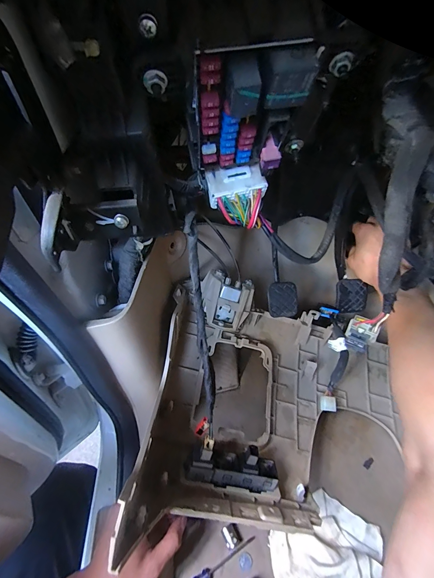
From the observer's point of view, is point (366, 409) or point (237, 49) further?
point (366, 409)

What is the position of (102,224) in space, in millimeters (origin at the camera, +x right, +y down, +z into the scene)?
(-80, -45, 200)

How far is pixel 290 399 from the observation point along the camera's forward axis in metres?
0.47

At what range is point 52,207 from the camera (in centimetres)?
15.7

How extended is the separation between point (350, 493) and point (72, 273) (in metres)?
0.52

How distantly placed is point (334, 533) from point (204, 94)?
56.9 cm

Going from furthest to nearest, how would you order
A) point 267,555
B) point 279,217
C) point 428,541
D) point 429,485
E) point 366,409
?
point 279,217
point 366,409
point 267,555
point 429,485
point 428,541

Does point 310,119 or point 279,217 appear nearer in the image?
point 310,119

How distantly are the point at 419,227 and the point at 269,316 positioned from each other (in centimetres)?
35.3

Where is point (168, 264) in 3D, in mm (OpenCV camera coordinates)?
(-76, -38, 447)

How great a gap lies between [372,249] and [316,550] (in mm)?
438

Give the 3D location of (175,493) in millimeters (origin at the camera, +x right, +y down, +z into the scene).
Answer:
(-48, 238, 332)

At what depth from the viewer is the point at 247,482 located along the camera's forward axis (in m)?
0.36

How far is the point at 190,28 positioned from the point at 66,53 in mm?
65

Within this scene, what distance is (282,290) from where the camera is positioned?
50.6cm

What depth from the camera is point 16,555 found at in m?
0.48

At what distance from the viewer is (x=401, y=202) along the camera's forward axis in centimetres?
15.1

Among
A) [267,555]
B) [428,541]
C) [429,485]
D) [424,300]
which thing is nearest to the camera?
[428,541]

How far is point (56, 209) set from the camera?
0.16 m

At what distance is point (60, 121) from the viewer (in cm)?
16.9

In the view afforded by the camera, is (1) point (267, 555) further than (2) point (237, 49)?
Yes

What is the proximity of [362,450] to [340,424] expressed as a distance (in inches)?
1.94

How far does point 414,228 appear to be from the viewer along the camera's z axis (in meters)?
0.19
